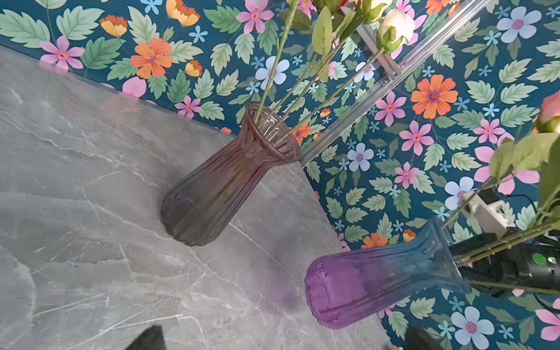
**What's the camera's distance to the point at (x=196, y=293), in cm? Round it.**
43

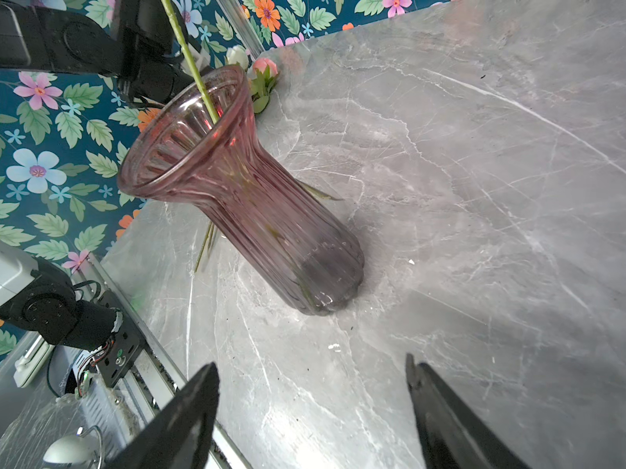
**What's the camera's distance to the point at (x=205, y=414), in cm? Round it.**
9

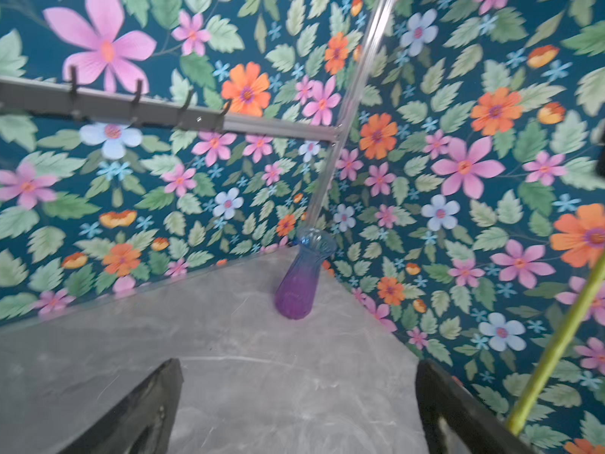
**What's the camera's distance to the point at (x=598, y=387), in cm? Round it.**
50

